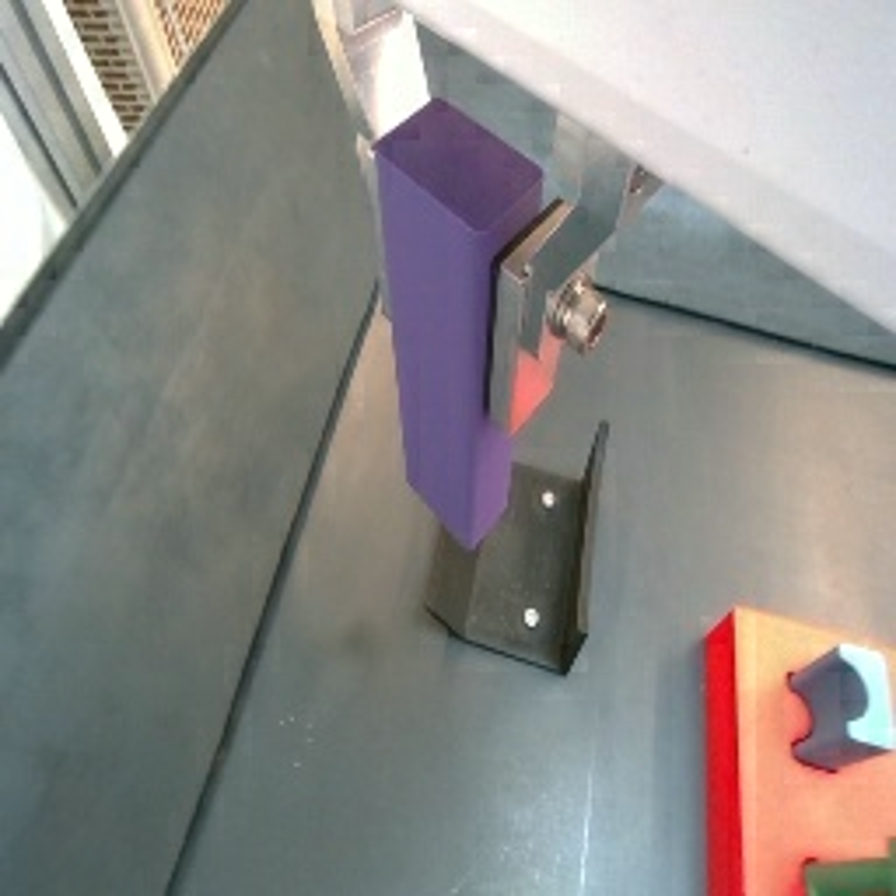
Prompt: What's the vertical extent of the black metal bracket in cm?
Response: roughly 6 centimetres

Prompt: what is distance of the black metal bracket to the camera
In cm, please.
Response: roughly 41 centimetres

